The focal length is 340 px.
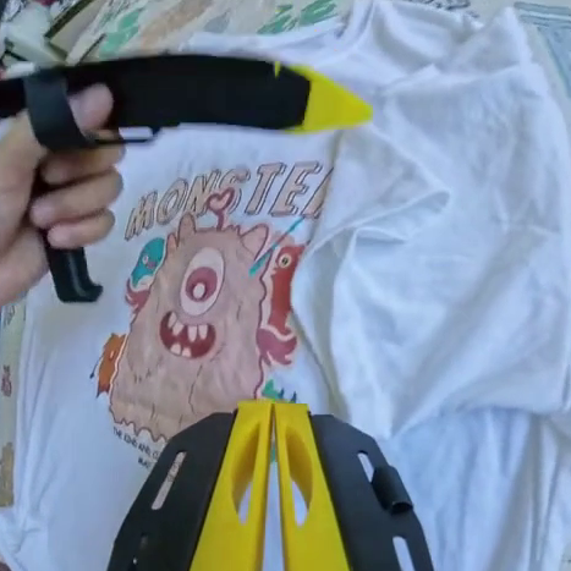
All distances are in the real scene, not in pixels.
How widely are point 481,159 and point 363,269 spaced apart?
94 millimetres

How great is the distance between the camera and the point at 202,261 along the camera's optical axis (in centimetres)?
24.0

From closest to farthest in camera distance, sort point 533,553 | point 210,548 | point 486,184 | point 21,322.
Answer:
point 210,548 → point 533,553 → point 486,184 → point 21,322

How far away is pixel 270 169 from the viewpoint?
23.8 centimetres

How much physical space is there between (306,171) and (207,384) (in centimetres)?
14.8

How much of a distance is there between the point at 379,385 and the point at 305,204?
0.383 feet

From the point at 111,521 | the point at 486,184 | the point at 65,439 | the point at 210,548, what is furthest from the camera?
the point at 65,439

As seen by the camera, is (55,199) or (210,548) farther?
(55,199)

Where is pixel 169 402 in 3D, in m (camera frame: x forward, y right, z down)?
(0.217, -0.080, 0.076)

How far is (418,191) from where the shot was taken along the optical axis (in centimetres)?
18.6

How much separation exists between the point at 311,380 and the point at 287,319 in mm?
37

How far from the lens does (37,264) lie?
0.510ft

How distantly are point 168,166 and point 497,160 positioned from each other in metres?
0.249

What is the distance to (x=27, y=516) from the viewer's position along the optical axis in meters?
0.278

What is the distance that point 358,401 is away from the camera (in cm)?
15.8

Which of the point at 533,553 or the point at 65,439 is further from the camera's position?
the point at 65,439

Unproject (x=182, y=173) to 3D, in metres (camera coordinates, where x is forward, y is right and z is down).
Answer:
(0.285, -0.083, -0.097)

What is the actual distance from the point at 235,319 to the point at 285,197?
0.274ft

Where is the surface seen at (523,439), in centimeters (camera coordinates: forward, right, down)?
(12.4, 11.1, 6.0)

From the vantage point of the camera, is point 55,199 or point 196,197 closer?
point 55,199

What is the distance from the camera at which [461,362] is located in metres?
0.148

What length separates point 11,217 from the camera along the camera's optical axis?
0.423 feet

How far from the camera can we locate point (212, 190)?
259 millimetres
